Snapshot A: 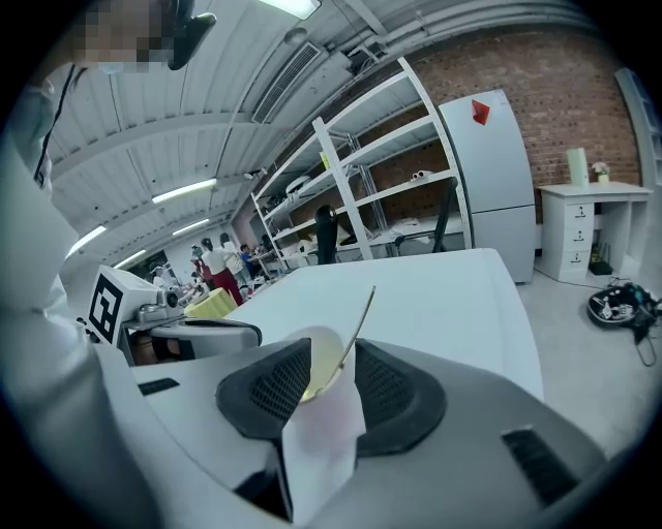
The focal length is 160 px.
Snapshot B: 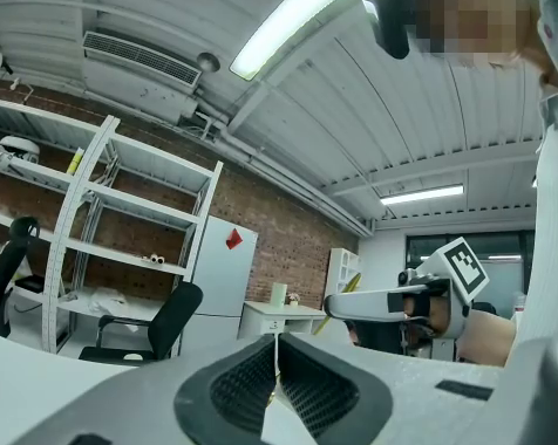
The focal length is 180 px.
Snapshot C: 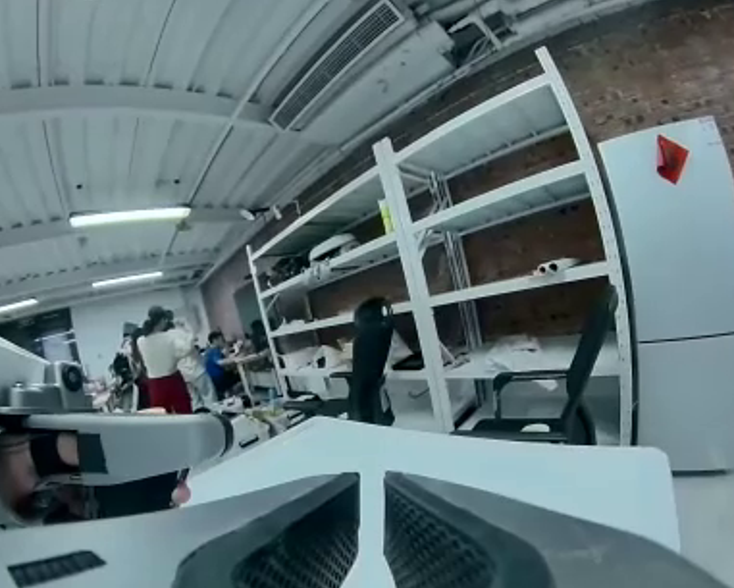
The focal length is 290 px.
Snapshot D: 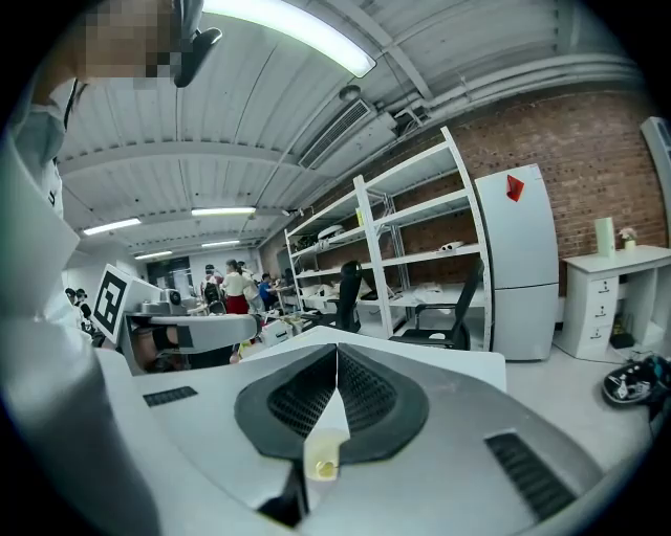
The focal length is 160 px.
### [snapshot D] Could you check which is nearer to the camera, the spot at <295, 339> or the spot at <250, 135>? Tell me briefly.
The spot at <295, 339>, by the look of it.

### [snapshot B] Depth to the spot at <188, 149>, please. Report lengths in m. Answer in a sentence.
The depth is 1.98 metres.

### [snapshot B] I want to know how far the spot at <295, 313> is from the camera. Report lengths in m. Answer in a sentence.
The depth is 2.03 metres.

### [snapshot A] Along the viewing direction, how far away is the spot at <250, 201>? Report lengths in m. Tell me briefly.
Roughly 3.96 metres.

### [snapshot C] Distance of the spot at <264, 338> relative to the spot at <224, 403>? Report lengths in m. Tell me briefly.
roughly 1.52 metres

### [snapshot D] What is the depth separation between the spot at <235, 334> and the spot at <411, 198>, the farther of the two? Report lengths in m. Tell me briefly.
Something like 1.67 metres.

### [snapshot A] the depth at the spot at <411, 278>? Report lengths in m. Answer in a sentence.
The camera is 0.34 metres from the spot at <411, 278>.

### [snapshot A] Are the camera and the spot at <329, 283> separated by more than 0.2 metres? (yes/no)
yes

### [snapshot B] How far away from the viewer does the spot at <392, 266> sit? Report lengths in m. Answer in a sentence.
The spot at <392, 266> sits about 3.47 metres away.

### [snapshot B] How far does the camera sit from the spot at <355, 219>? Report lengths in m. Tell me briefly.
Looks like 3.38 metres.

